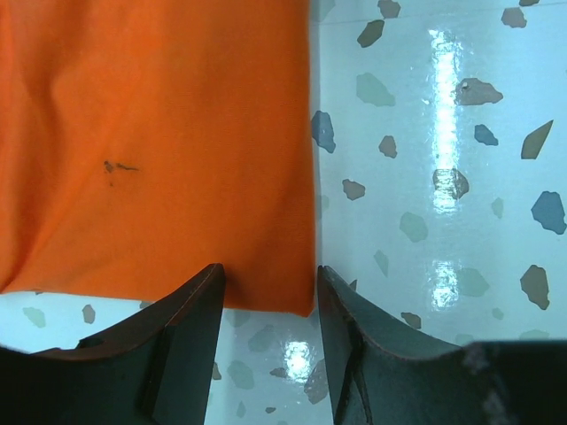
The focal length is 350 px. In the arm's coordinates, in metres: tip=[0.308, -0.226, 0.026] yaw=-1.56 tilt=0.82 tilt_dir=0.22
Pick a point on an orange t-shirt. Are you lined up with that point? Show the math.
Orange t-shirt: at (156, 154)
Spot straight below the gripper: (276, 267)
Gap right in the picture ≈ -0.055 m
Gap up in the picture ≈ 0.052 m
Picture right, in the arm's axes = (cos(yaw), sin(yaw)) = (cos(-1.56), sin(-1.56)) = (0.011, -1.000)
Picture up, in the arm's axes = (-sin(yaw), cos(yaw)) = (1.000, 0.011)
Move = gap right × picture right + gap up × picture up = -0.055 × (0.011, -1.000) + 0.052 × (1.000, 0.011) = (0.051, 0.056) m
Target = tip + move = (0.308, -0.226) + (0.051, 0.056) = (0.359, -0.170) m
Distance to move = √(0.051² + 0.056²) = 0.076 m
Lined up (within 0.02 m)? 0.076 ≥ 0.02, so no
